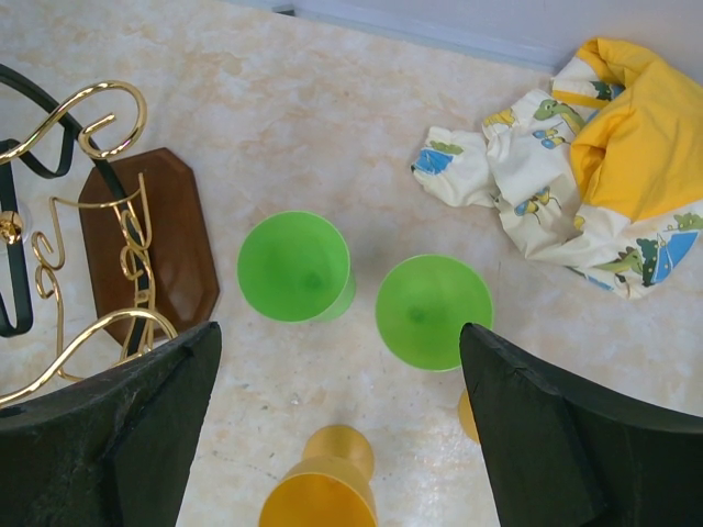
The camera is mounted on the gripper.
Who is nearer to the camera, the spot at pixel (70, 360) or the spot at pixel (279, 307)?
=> The spot at pixel (279, 307), by the look of it.
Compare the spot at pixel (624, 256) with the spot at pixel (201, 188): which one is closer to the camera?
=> It looks like the spot at pixel (624, 256) is nearer.
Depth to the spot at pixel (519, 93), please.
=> The depth is 19.5 inches.
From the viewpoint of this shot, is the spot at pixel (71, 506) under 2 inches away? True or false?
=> False.
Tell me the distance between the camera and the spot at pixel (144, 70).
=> It's about 20.6 inches away.
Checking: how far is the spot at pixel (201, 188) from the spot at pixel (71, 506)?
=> Somewhere around 18.5 inches.
